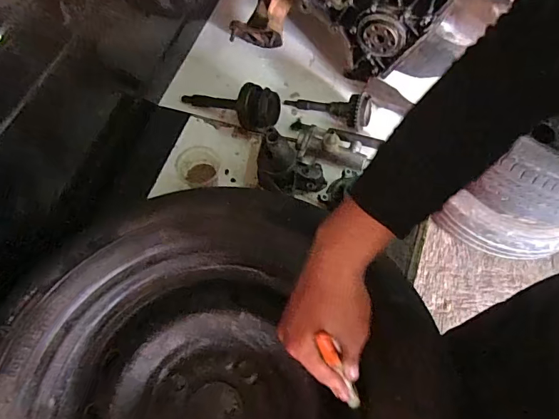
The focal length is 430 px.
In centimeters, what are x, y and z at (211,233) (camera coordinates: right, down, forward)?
(-8.2, 2.9, 52.9)

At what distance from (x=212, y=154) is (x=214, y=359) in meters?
0.313

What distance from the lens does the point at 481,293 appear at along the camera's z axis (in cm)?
131.9

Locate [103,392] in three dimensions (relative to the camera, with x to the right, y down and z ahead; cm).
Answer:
(-20.4, 21.3, 51.7)

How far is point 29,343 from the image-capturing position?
18.94 inches

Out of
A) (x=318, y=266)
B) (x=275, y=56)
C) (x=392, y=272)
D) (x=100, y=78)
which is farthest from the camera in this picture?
(x=275, y=56)

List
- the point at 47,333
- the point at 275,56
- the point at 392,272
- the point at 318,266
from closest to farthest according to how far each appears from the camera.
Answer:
the point at 318,266, the point at 47,333, the point at 392,272, the point at 275,56

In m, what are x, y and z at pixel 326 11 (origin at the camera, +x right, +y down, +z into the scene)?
(0.081, -0.341, 0.742)

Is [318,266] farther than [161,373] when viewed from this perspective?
No

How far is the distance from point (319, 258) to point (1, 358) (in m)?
0.350

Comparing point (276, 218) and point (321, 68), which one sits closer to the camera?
point (276, 218)

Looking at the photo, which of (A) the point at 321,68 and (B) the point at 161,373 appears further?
(A) the point at 321,68

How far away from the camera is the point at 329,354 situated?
0.389 meters

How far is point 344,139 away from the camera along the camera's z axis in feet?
2.555

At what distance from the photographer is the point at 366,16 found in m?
0.694

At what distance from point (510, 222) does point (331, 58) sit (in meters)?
0.717

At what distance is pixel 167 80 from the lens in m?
0.836

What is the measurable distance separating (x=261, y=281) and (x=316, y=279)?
19.1 centimetres

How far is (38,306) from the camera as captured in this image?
19.28 inches

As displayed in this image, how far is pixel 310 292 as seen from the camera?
0.387 meters

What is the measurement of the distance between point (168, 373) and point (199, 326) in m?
0.067

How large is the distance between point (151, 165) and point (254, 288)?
357 mm

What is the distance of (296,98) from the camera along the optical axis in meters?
0.832
